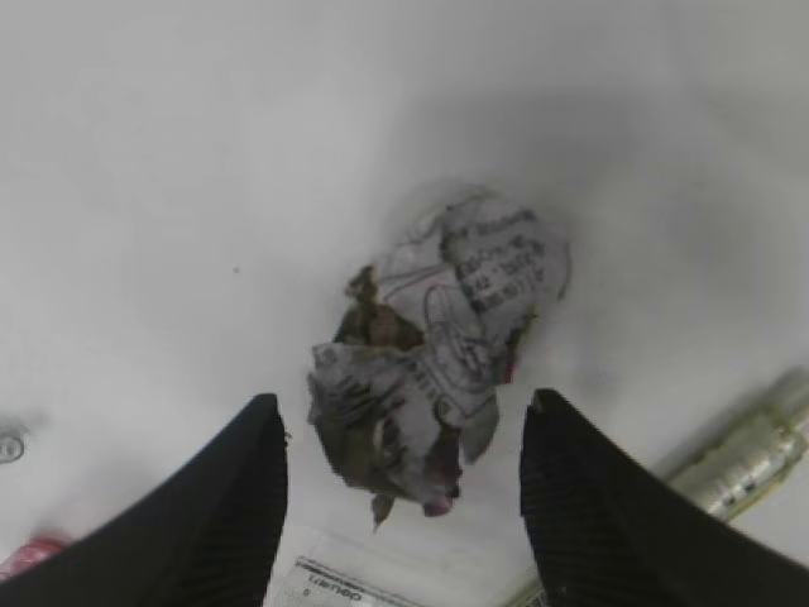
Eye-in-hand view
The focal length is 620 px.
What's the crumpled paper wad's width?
~3.4 centimeters.
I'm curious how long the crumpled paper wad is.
~5.9 centimeters.
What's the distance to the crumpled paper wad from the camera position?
~11.0 centimeters.
